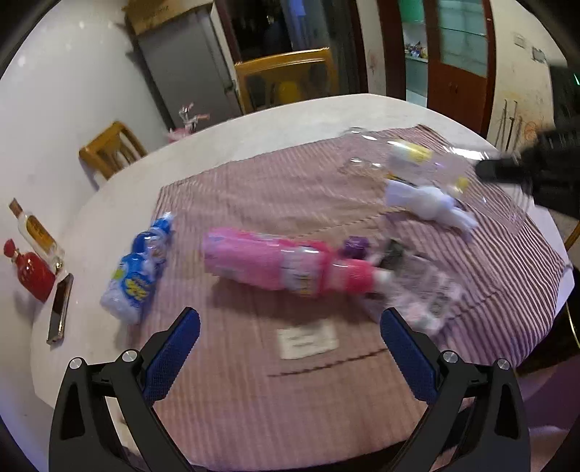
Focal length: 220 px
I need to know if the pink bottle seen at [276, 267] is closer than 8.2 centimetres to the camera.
No.

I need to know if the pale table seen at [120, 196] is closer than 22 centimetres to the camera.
No.

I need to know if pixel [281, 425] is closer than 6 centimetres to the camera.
No.

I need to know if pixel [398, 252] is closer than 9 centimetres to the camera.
No.

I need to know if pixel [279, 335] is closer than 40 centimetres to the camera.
Yes.

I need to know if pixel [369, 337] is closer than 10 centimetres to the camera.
No.

